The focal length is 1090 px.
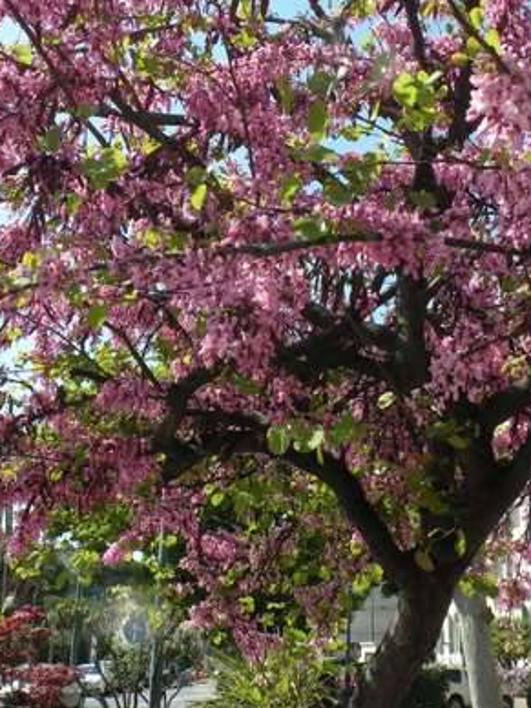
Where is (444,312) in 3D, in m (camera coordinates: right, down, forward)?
(1.09, -0.25, 6.66)

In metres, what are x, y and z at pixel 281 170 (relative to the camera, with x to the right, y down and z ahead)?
(0.08, -0.93, 5.48)

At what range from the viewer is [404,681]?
670 centimetres

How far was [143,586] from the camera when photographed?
1813cm

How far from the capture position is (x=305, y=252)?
523 centimetres

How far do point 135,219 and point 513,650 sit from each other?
30.9m

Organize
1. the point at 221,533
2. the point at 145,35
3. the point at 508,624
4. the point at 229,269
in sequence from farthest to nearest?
the point at 508,624 → the point at 221,533 → the point at 145,35 → the point at 229,269

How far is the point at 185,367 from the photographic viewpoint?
24.1 ft

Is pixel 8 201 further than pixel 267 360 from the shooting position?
Yes

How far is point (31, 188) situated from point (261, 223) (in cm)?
136

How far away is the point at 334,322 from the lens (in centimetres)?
629

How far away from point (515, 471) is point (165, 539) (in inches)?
175

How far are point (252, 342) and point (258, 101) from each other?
1394 millimetres

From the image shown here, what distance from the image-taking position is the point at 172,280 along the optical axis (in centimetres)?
496

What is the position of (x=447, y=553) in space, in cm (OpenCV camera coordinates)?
(112, 122, 684)

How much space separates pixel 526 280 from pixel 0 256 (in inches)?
121

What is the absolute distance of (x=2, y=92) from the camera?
5.32m

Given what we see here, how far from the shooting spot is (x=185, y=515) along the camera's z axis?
8.91 m

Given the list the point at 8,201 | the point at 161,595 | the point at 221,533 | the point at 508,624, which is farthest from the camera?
the point at 508,624

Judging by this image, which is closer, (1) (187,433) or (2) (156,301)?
(2) (156,301)

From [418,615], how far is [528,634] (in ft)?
98.7

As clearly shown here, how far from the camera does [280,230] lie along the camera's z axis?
16.9 feet

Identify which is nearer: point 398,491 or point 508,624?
point 398,491
